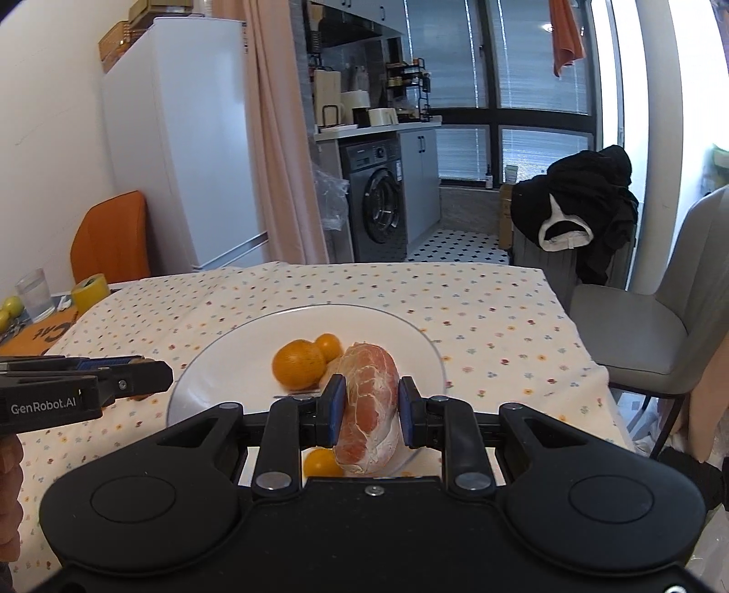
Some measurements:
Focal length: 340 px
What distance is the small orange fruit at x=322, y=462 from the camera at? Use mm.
Approx. 185 mm.

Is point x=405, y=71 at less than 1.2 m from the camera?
No.

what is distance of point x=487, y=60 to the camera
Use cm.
Approx. 200.3 cm.

